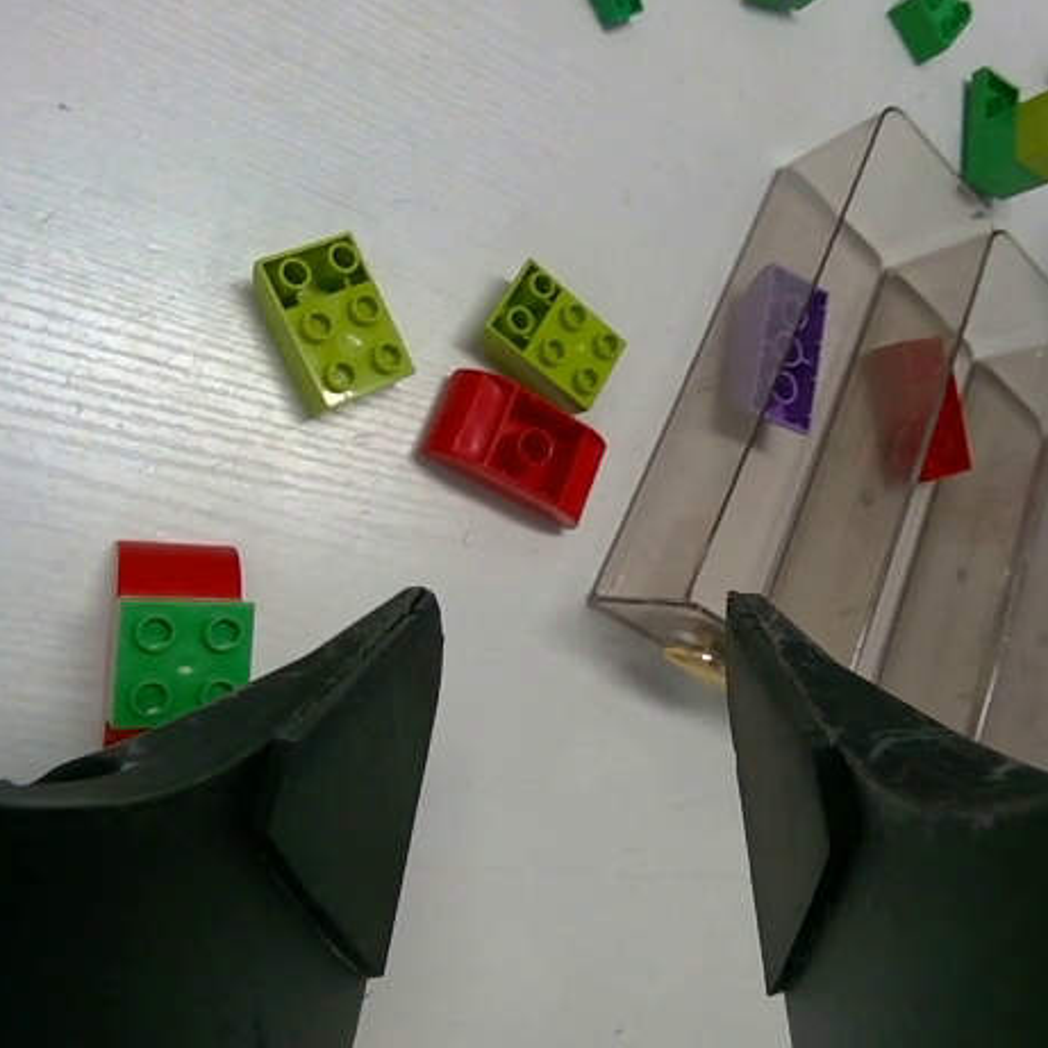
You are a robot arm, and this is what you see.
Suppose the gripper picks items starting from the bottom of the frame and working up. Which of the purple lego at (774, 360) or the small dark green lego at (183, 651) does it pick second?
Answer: the purple lego
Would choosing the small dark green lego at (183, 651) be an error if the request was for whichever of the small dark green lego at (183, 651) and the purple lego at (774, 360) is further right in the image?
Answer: yes
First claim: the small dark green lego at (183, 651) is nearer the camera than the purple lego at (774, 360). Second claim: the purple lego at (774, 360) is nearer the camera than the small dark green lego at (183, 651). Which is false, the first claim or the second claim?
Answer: the second claim
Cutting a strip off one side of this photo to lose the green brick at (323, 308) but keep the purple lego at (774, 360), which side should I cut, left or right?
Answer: left
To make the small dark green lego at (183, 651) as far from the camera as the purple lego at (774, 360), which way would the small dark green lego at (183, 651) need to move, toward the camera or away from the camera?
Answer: away from the camera
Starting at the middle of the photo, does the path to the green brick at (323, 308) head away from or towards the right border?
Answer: away from
